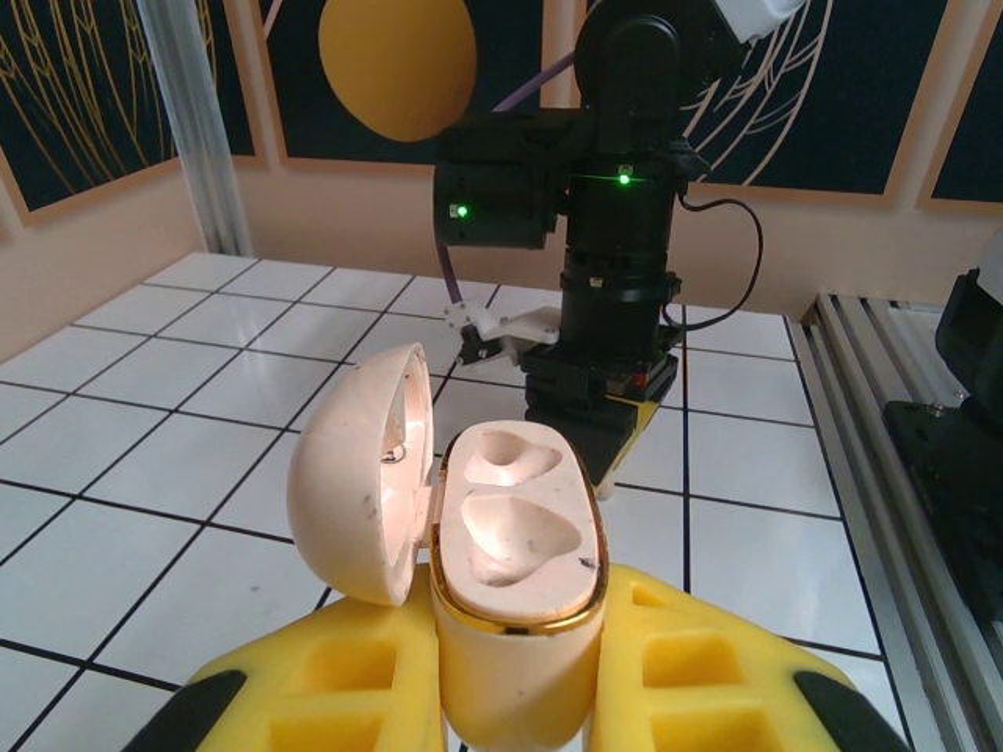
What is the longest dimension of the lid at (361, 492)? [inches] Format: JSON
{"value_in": 1.2}
